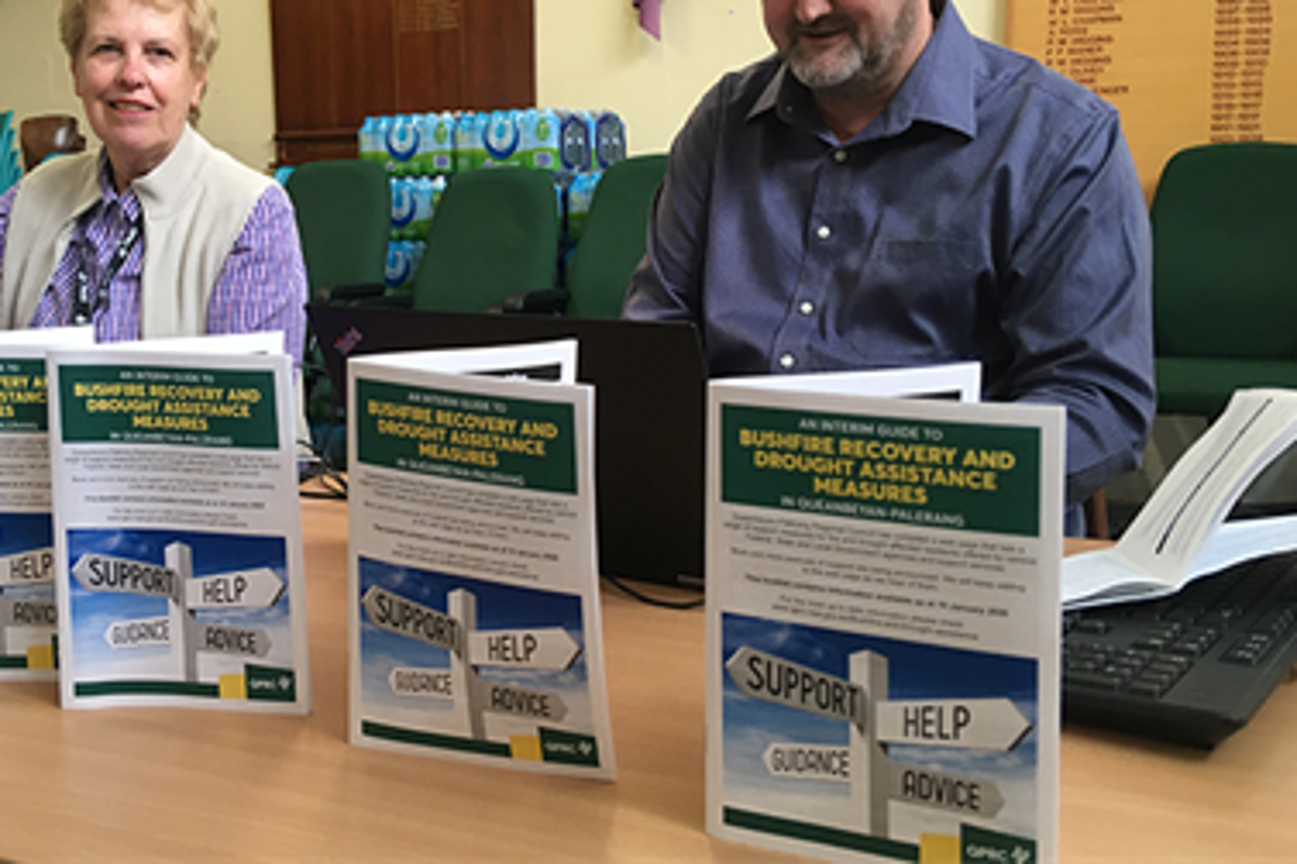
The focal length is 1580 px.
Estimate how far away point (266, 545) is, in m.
0.975
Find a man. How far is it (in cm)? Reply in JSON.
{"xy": [903, 166], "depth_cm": 150.6}
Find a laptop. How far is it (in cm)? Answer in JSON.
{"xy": [624, 418], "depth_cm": 109.4}
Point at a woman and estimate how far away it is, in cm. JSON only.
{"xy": [132, 191], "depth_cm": 172.4}
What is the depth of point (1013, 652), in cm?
80.9
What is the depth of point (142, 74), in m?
1.695
